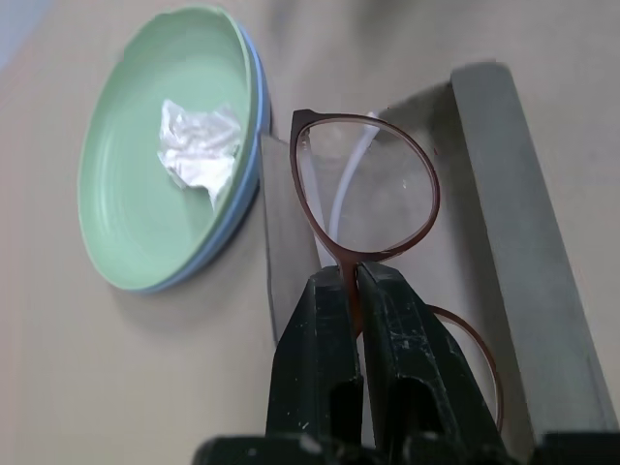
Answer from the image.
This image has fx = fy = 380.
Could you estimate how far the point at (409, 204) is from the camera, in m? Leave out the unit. 0.158
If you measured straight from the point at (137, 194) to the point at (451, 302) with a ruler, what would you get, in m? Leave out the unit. 0.237
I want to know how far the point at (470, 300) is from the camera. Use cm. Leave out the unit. 15.2
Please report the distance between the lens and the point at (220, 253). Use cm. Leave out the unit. 23.6
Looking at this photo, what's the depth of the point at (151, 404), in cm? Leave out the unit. 25.5
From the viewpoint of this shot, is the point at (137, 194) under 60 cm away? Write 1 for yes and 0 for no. 1
